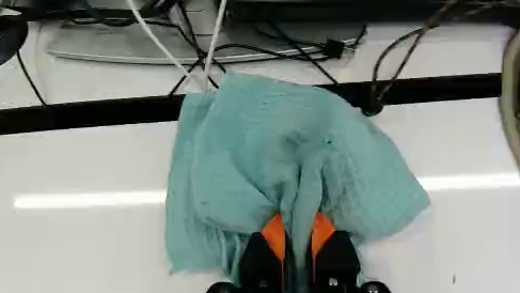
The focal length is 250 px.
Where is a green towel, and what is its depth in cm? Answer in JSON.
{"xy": [235, 165], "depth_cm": 17.7}
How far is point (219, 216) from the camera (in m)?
0.17
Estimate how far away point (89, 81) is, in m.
0.26
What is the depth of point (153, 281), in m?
0.20
